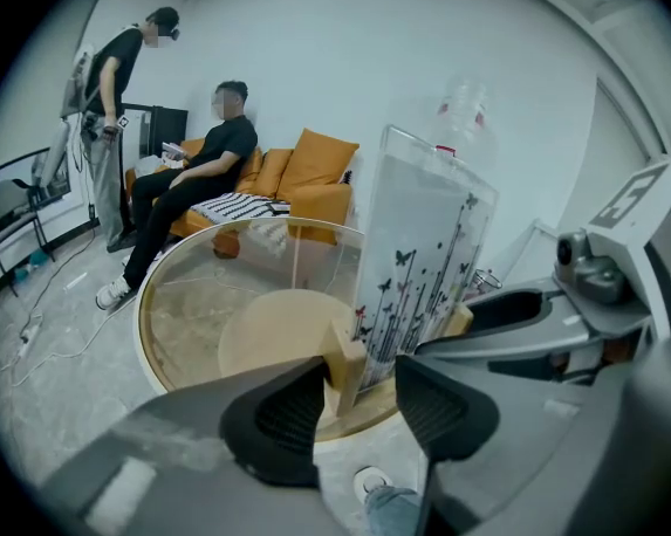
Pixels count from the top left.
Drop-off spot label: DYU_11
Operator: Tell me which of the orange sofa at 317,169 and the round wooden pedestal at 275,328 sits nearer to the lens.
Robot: The round wooden pedestal is in front.
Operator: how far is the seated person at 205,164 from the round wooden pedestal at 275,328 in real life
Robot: Estimated: 1.01 m.
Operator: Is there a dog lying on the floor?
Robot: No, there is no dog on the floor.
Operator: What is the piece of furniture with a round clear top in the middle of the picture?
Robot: It is a round table with a glass top.
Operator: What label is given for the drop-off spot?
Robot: DYU_11
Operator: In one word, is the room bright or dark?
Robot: Bright
